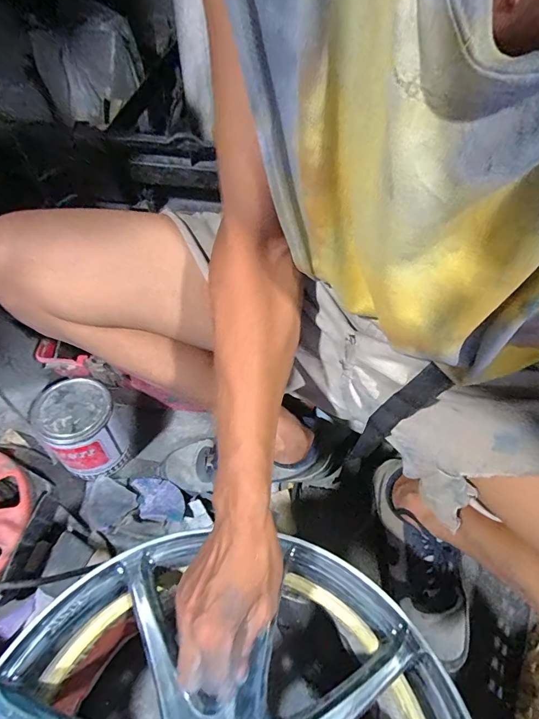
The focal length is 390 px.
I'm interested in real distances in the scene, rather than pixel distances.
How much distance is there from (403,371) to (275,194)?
17.9 centimetres

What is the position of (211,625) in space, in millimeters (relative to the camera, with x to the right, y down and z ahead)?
(-42, 196, 276)

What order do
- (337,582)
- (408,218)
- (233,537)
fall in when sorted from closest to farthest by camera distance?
(408,218)
(233,537)
(337,582)

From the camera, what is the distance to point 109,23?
0.83 metres

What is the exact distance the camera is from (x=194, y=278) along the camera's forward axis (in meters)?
0.41

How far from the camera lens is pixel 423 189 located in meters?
0.18

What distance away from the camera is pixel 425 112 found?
170mm

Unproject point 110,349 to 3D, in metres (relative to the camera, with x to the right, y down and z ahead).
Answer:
(-0.167, -0.009, 0.414)

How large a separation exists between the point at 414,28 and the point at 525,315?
0.15m

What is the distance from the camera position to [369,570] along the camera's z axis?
0.53m

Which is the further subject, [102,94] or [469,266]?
[102,94]

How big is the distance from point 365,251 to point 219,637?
0.29 metres

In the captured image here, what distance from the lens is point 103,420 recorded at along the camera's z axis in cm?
53.1

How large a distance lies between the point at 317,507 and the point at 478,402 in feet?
1.10

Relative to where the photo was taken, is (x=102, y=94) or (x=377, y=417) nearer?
(x=377, y=417)

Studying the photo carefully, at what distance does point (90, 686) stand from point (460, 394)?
535 mm

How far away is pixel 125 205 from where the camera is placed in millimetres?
560

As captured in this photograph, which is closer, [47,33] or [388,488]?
[388,488]

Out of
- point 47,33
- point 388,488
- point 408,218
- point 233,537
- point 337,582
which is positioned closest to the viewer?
point 408,218

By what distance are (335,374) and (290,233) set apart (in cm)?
16.3

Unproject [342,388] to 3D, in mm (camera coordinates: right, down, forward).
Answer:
(77, 32, 409)

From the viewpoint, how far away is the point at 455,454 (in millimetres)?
363

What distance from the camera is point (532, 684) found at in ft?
1.49
